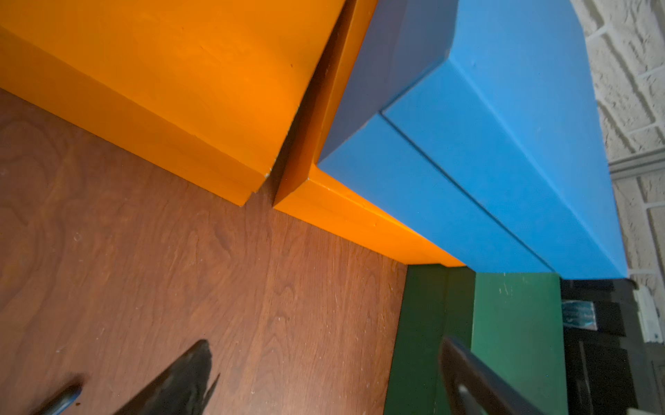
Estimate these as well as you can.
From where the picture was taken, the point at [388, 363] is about 351mm away.
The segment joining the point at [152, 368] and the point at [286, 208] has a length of 199mm.
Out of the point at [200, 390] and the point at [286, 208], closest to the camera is the point at [200, 390].
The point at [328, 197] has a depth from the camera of 229mm.
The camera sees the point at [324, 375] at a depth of 301mm.
